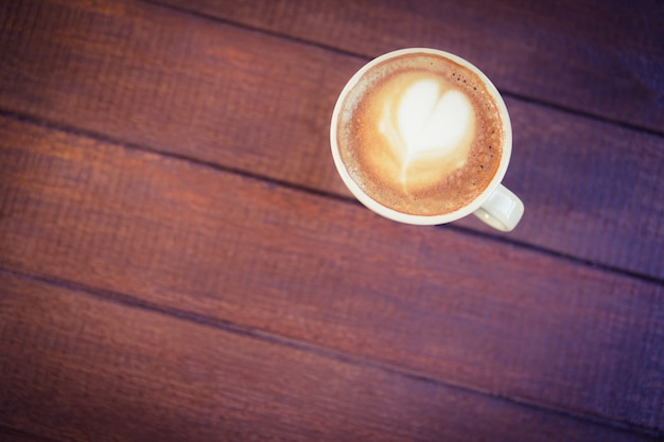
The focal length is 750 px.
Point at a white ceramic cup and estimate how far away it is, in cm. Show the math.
Pixel: (483, 205)
Endpoints: (343, 90), (519, 219)
Size in the image = √((519 − 343)² + (219 − 90)²) = 218 px
True size ≈ 10.8 cm
Depth = focal length × true size / size in the image = 750 × 10.8 / 218 = 37.2 cm
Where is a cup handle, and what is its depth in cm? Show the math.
Pixel: (501, 209)
Endpoints: (479, 218), (520, 200)
Size in the image = √((520 − 479)² + (218 − 200)²) = 45 px
True size ≈ 2.2 cm
Depth = focal length × true size / size in the image = 750 × 2.2 / 45 = 36.7 cm
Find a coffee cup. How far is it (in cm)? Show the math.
Pixel: (425, 141)
Endpoints: (351, 80), (519, 217)
Size in the image = √((519 − 351)² + (217 − 80)²) = 217 px
True size ≈ 11.1 cm
Depth = focal length × true size / size in the image = 750 × 11.1 / 217 = 38.4 cm
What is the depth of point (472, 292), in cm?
41.6
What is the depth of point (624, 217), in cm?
42.0
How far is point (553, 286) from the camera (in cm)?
41.7
